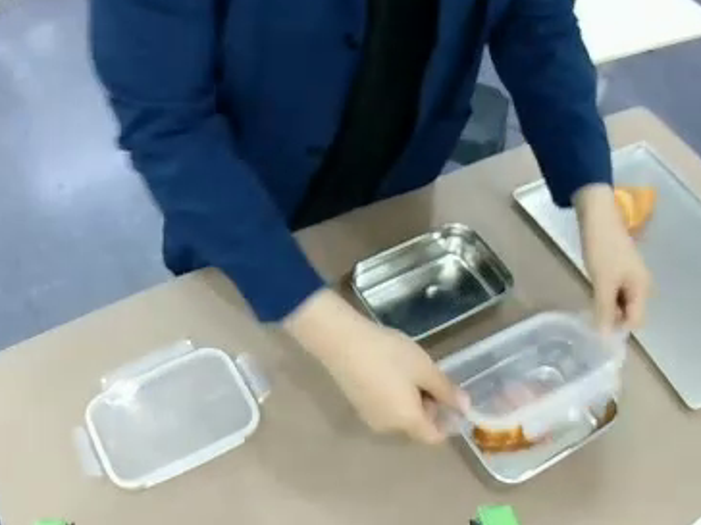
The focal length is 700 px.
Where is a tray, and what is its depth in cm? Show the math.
Position in the image: (440, 279)
Endpoints: (411, 241), (452, 324)
Size in pixels = √((452 - 411)² + (324 - 241)²) = 93 px
Actual size ≈ 11.7 cm
Distance from the camera = focal length · actual size / size in pixels = 700 · 11.7 / 93 = 88.1 cm
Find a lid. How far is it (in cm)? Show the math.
Position in the image: (180, 406)
Endpoints: (93, 451), (255, 370)
Size in pixels = √((255 - 93)² + (451 - 370)²) = 181 px
Actual size ≈ 21.1 cm
Distance from the camera = focal length · actual size / size in pixels = 700 · 21.1 / 181 = 81.6 cm
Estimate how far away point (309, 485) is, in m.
0.752
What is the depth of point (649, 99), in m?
2.427
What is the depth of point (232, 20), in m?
0.636
